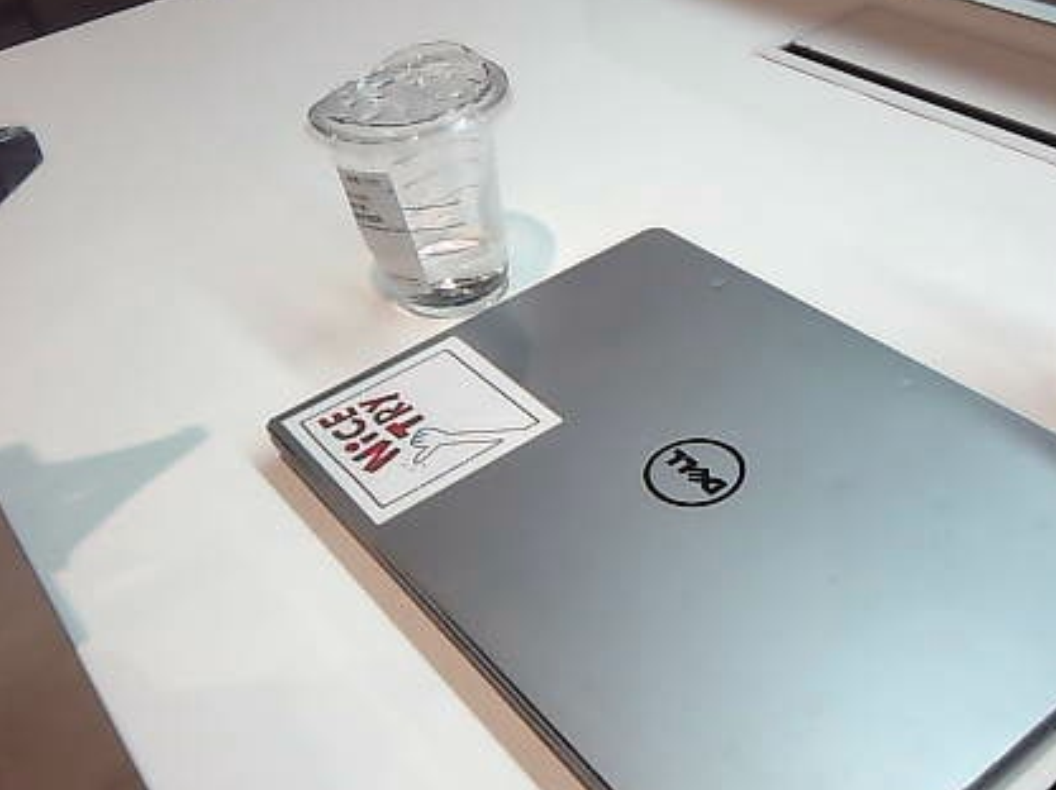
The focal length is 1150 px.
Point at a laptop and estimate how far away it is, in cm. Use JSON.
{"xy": [788, 583], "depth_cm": 41.2}
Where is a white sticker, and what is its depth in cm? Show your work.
Pixel: (424, 424)
Edges: (331, 473), (504, 377)
Size in pixels = √((504 - 331)² + (473 - 377)²) = 198 px
Physical size ≈ 8.8 cm
Distance = focal length × physical size / size in pixels = 1150 × 8.8 / 198 = 51.1 cm
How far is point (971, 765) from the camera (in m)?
0.353
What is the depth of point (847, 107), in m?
0.731
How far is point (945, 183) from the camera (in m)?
0.647
